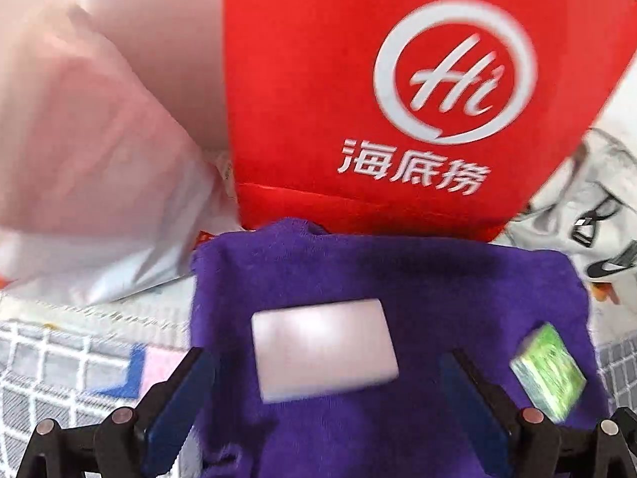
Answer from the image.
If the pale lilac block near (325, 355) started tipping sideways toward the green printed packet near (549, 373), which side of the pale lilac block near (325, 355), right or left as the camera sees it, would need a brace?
right
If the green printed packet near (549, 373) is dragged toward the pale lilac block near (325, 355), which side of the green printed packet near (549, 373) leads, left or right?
left
